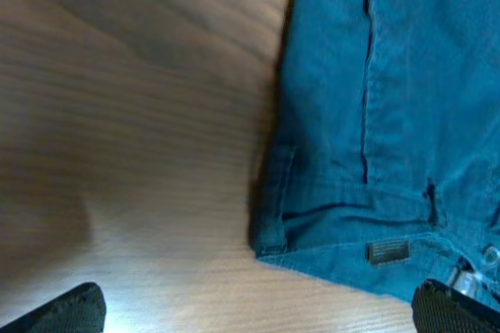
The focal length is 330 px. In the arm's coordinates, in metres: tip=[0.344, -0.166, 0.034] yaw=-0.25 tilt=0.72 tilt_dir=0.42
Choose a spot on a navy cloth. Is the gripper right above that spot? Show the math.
Navy cloth: at (362, 188)
Spot straight below the gripper: (192, 261)
Gap right in the image ~ 0.097 m
Gap up in the image ~ 0.028 m
Image right, in the arm's axes = (cos(yaw), sin(yaw)) = (cos(-0.25), sin(-0.25)) = (0.969, -0.247)
Image up, in the arm's axes = (-sin(yaw), cos(yaw)) = (0.247, 0.969)
Move = gap right * image right + gap up * image up = 0.097 * (0.969, -0.247) + 0.028 * (0.247, 0.969) = (0.101, 0.003) m
Goal = tip + move = (0.344, -0.166) + (0.101, 0.003) = (0.445, -0.163) m
Length of the move = sqrt(0.101**2 + 0.003**2) = 0.101 m
Lined up (within 0.02 m)? 0.101 >= 0.02, so no
